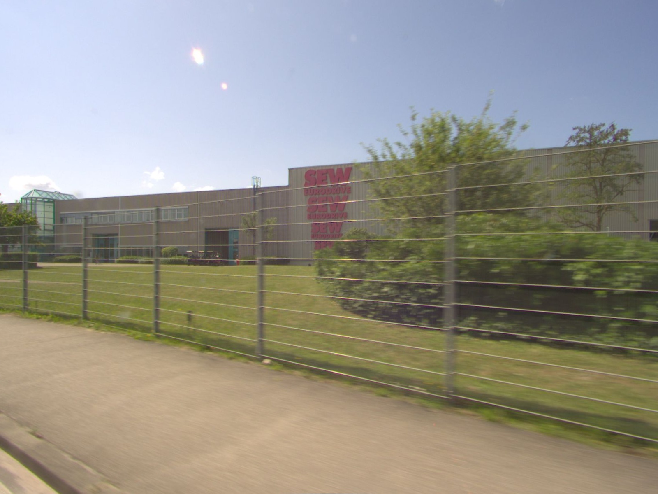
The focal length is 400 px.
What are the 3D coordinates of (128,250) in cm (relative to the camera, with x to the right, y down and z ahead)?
(-358, 7, 719)

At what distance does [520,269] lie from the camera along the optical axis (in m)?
5.21

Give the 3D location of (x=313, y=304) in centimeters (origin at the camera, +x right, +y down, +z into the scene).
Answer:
(-32, 112, 825)

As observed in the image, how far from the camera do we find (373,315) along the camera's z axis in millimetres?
6762

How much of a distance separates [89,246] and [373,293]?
5.78 metres

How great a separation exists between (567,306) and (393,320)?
2443mm

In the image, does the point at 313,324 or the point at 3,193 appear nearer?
the point at 313,324

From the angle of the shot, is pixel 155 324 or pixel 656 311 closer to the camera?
pixel 656 311

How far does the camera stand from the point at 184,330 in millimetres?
6579

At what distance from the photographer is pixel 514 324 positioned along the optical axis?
5.29 m

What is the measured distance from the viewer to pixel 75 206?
67.6 m

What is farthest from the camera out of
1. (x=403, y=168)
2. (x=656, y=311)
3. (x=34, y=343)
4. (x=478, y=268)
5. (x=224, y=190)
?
(x=224, y=190)

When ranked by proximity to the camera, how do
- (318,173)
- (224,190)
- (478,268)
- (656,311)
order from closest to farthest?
1. (656,311)
2. (478,268)
3. (318,173)
4. (224,190)

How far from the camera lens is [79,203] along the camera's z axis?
67.4 meters

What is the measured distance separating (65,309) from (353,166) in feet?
26.6

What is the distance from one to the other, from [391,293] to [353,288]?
3.48ft

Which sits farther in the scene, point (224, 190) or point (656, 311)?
point (224, 190)

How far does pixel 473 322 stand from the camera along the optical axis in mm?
5539

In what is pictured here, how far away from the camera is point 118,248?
7.37 m

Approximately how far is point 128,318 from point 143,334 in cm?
159

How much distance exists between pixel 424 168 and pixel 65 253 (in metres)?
8.77

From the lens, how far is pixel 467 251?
5.65 meters

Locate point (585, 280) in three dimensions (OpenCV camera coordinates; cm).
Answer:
(308, 39, 487)
